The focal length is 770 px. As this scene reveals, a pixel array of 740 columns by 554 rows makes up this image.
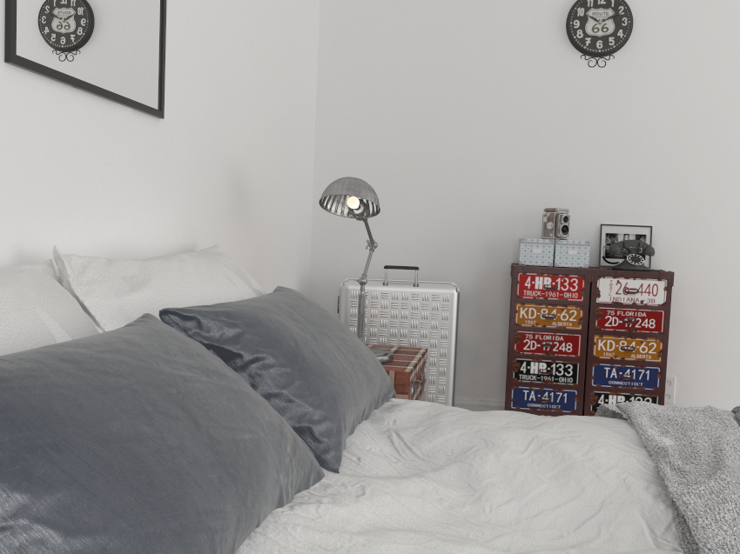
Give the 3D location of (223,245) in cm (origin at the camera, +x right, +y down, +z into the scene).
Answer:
(-54, -12, 287)

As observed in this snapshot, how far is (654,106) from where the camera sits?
12.6 feet

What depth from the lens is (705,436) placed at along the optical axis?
1918mm

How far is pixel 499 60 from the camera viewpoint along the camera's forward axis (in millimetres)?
3962

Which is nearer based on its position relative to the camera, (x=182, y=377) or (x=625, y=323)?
(x=182, y=377)

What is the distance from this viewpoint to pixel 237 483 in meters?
1.07

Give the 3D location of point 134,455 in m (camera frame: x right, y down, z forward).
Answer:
(-0.28, 0.21, 0.92)

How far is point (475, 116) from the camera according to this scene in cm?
400

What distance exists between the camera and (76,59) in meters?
1.84

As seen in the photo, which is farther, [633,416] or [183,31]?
[183,31]

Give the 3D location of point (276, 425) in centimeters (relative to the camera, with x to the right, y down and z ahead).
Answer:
(-16, 25, 132)

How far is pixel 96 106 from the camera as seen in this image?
6.41ft

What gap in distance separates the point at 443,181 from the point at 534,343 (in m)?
0.98

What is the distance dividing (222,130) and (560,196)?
188 cm

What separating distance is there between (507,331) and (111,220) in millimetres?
2444

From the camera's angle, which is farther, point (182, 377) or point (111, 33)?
point (111, 33)

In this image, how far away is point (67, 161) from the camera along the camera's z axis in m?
1.84

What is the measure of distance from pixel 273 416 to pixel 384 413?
0.79m

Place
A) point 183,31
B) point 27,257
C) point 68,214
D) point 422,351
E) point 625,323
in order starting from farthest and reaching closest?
1. point 625,323
2. point 422,351
3. point 183,31
4. point 68,214
5. point 27,257

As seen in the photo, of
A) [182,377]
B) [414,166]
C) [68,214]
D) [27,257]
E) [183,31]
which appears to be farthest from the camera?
[414,166]

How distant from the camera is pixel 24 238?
1690 mm

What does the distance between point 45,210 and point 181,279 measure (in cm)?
33

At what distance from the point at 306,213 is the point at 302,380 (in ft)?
8.10
